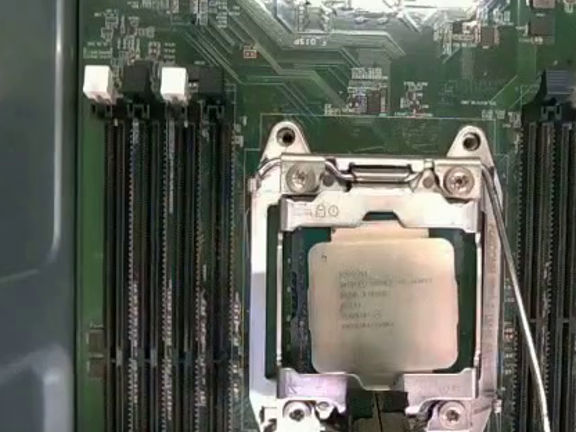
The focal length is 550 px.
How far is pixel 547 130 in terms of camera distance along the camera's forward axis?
0.154m

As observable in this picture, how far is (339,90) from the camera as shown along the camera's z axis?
16.4cm

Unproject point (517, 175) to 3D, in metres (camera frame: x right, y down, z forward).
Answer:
(0.070, -0.012, 0.161)

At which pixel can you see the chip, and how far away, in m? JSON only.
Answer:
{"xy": [380, 305], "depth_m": 0.159}

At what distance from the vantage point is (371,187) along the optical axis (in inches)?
6.24

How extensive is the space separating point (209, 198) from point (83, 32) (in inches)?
2.45

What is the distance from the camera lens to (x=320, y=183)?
0.160m

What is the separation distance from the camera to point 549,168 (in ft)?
0.521

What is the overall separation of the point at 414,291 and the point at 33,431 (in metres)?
0.114

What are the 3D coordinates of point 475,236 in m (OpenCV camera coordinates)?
(0.056, 0.006, 0.159)

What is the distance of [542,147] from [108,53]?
0.132m

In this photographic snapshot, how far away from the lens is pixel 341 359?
0.161 m

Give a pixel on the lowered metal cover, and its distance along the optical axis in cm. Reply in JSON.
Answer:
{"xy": [377, 198], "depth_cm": 15.8}

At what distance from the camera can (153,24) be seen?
0.549ft

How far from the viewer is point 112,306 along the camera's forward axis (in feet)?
0.560

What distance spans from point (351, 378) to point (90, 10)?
0.132 metres

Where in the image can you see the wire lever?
[528, 328]
